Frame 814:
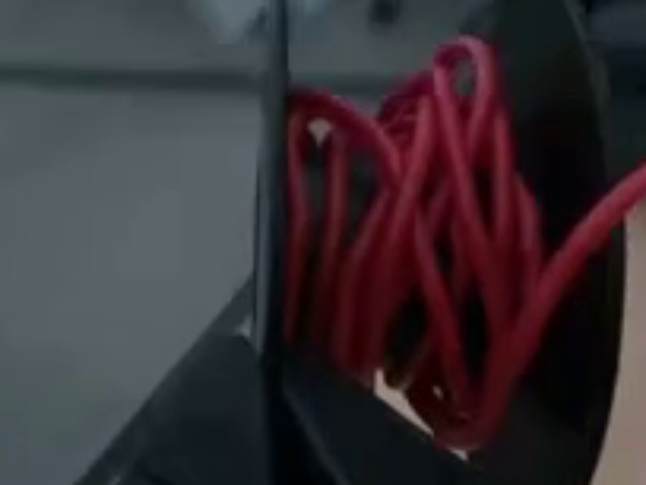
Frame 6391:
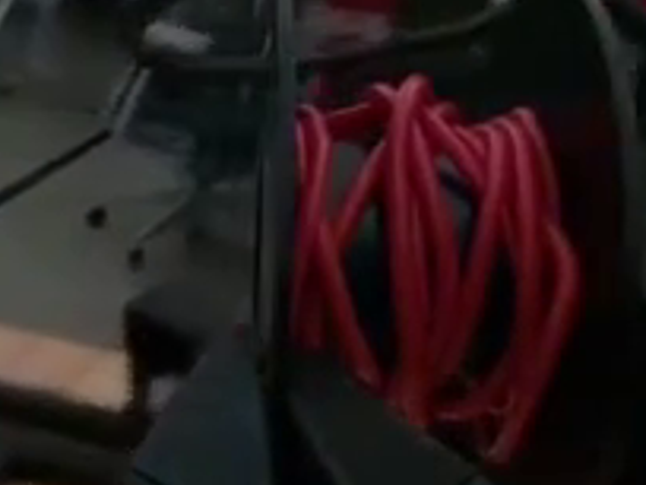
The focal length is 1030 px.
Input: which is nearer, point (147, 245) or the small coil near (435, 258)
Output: The small coil near (435, 258).
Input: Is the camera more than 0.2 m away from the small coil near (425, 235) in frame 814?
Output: No.
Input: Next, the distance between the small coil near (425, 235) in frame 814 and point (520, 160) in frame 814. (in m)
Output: 0.017 m.
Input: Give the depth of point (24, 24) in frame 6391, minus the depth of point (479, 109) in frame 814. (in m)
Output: 4.744 m.
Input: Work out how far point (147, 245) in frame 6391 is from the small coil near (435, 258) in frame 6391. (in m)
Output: 3.139 m.
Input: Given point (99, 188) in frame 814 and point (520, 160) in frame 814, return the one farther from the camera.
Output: Point (99, 188) in frame 814.
